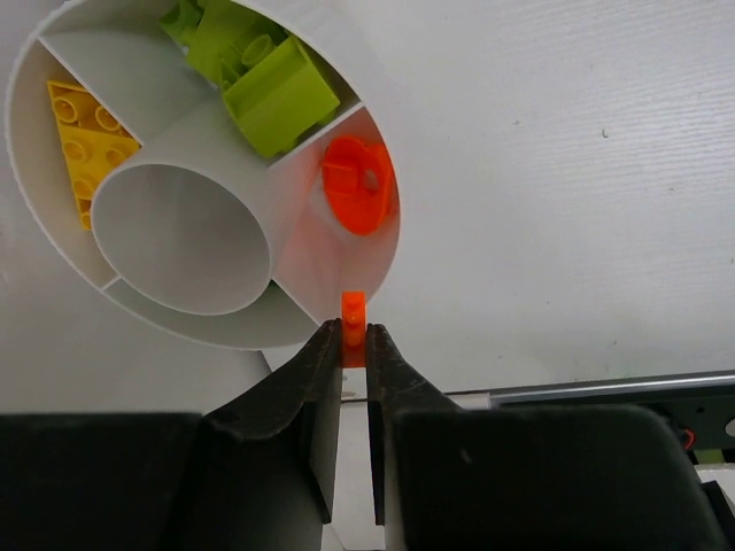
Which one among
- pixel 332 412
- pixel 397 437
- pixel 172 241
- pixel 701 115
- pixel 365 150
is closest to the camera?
pixel 397 437

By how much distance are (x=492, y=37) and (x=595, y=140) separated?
0.252ft

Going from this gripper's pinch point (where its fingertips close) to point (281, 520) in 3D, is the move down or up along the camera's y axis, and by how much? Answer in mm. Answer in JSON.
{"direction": "down", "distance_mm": 19}

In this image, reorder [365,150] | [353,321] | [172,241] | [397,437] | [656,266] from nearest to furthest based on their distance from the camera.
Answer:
1. [397,437]
2. [353,321]
3. [172,241]
4. [365,150]
5. [656,266]

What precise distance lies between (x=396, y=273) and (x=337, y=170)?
10.0cm

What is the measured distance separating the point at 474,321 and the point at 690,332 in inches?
5.79

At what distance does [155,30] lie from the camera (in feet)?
0.58

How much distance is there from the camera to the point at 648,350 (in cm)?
31.8

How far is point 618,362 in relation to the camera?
0.33 m

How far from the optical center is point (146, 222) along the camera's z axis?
0.525 ft

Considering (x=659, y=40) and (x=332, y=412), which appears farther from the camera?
(x=659, y=40)

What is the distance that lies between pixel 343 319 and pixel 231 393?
262 mm

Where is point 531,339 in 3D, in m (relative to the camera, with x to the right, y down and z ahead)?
(0.115, 0.041, 0.321)

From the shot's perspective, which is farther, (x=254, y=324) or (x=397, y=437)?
(x=254, y=324)

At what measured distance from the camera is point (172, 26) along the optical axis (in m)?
0.17

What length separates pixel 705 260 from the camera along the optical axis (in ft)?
0.89

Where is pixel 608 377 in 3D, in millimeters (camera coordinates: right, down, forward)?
(179, 72, 337)

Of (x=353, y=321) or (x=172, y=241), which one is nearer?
(x=353, y=321)

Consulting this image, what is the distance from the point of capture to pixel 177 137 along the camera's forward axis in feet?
0.47

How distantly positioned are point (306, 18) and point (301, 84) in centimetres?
2.1

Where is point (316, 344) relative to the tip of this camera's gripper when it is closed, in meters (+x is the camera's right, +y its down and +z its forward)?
(-0.008, 0.000, -0.032)

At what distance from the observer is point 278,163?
0.15m

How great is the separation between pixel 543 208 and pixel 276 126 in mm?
174

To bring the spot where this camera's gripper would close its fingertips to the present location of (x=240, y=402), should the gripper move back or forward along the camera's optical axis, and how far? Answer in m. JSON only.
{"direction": "back", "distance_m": 0.068}

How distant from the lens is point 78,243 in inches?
7.51

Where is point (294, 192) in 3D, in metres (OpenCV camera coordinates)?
(-0.029, -0.035, 0.173)

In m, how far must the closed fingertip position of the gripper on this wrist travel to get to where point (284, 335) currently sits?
0.07
